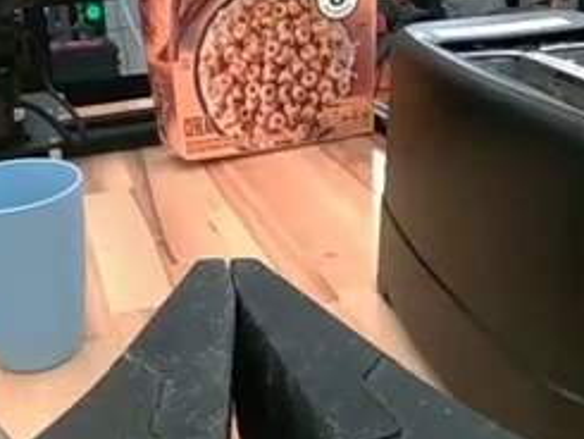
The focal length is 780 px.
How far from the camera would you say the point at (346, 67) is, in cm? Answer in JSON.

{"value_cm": 74.7}

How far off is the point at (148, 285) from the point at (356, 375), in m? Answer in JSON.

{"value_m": 0.446}

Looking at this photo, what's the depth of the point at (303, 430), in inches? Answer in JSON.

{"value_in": 2.8}

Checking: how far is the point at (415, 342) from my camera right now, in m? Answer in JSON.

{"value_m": 0.433}

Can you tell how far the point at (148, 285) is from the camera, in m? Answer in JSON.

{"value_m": 0.507}

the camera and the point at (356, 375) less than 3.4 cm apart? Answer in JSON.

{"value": false}

